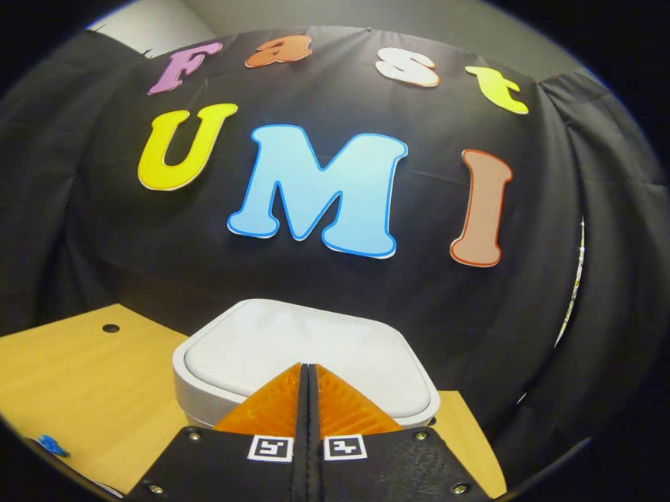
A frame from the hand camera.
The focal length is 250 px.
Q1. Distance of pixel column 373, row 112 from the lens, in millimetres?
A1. I'd estimate 482 mm.

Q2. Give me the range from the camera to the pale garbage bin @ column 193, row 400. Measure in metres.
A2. The depth is 0.116 m.

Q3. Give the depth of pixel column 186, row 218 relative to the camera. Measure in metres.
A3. Looks like 0.511 m.

